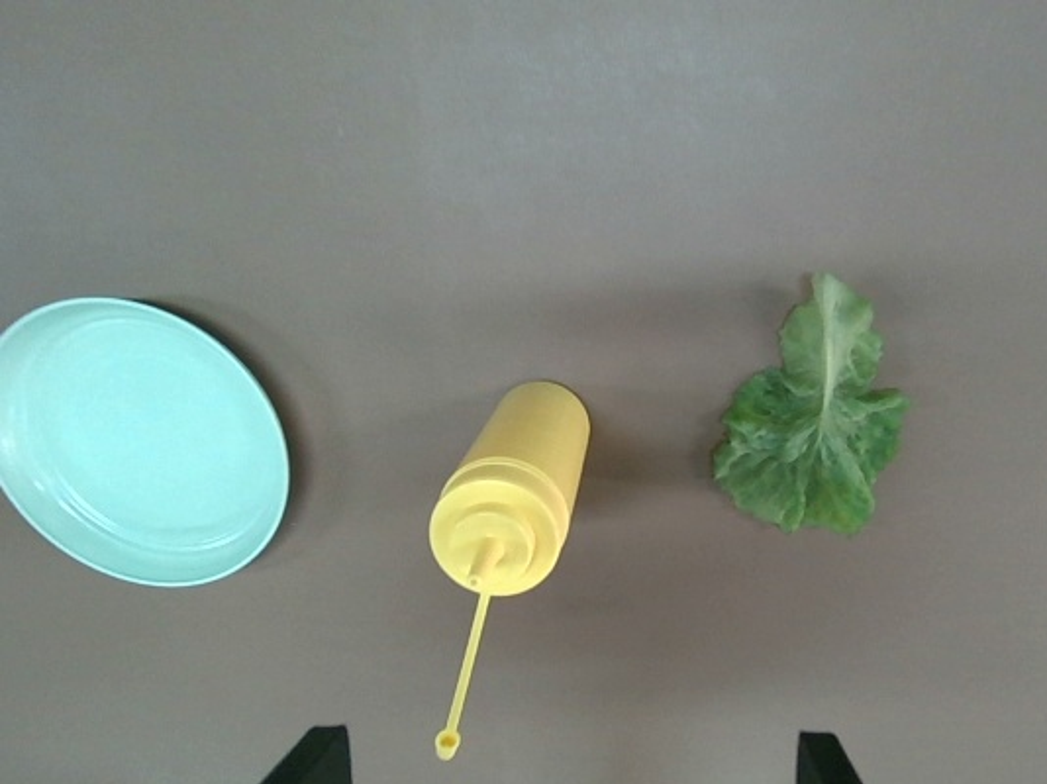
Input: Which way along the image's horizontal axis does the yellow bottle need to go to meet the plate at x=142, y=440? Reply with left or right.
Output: left
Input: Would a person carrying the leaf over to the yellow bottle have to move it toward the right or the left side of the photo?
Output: left
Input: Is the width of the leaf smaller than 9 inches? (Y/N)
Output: Y
